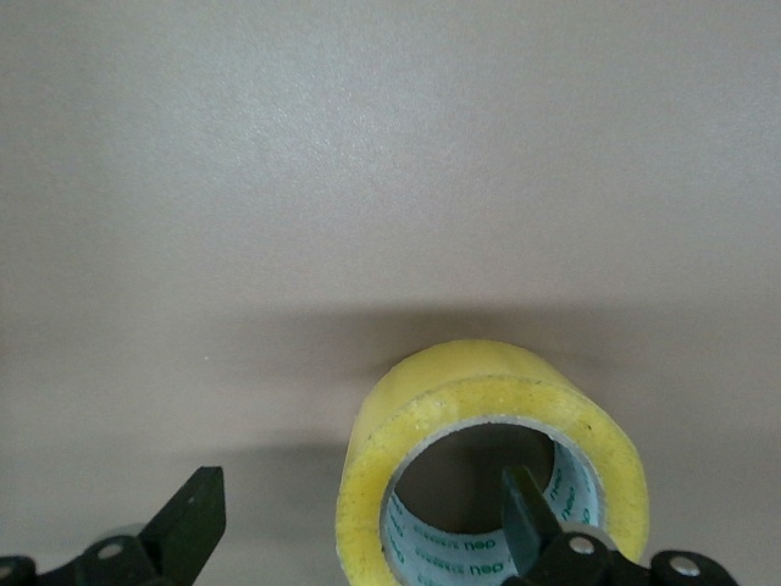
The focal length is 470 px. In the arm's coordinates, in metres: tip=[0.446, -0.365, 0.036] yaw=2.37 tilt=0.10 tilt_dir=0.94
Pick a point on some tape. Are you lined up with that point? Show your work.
Tape: at (467, 408)
Where the gripper would land: (364, 477)
Gap right in the picture ≈ 0.033 m
Gap up in the picture ≈ 0.032 m
Picture right, in the arm's axes = (cos(yaw), sin(yaw)) = (cos(2.37), sin(2.37)) = (-0.717, 0.697)
Picture up, in the arm's axes = (-sin(yaw), cos(yaw)) = (-0.697, -0.717)
Move = gap right × picture right + gap up × picture up = 0.033 × (-0.717, 0.697) + 0.032 × (-0.697, -0.717) = (-0.046, 0.000) m
New position = tip + move = (0.446, -0.365) + (-0.046, 0.000) = (0.400, -0.365) m
Distance to move = √((-0.046)² + 0.000²) = 0.046 m
Lined up (within 0.02 m)? 0.046 ≥ 0.02, so no
